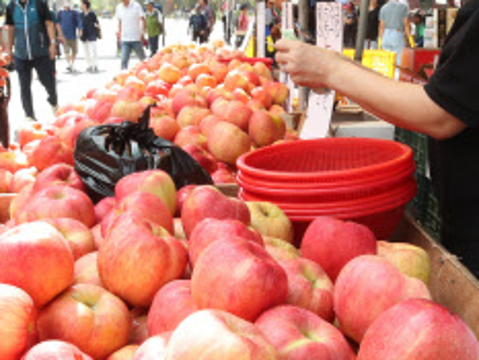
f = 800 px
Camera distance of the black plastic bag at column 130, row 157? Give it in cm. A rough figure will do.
about 136 centimetres
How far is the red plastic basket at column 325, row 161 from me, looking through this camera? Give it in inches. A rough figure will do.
about 58 inches
